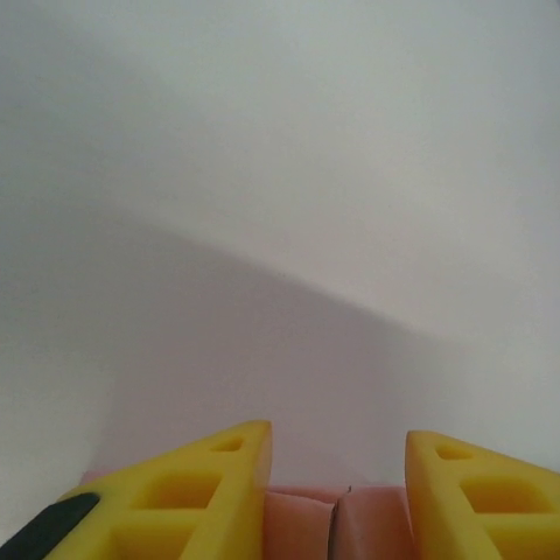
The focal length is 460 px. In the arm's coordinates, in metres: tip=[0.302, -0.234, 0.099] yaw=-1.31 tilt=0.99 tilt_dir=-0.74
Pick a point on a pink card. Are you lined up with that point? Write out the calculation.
Pink card: pixel (335, 527)
Spot straight below the gripper: (134, 387)
Offset right in the picture ≈ -0.012 m, after correcting for the viewing angle (in raw pixels, the point is right of the landing spot)
Offset up in the picture ≈ -0.008 m
Picture right, in the arm's axes = (cos(yaw), sin(yaw)) = (cos(-1.31), sin(-1.31)) = (0.258, -0.966)
Picture up, in the arm's axes = (-sin(yaw), cos(yaw)) = (0.966, 0.258)
Move = offset right × picture right + offset up × picture up = -0.012 × (0.258, -0.966) + (-0.008) × (0.966, 0.258) = (-0.011, 0.010) m
Target = tip + move = (0.302, -0.234) + (-0.011, 0.010) = (0.291, -0.224) m
Distance to move = √((-0.011)² + 0.010²) = 0.015 m
Lined up (within 0.02 m)? 0.015 < 0.02, so yes
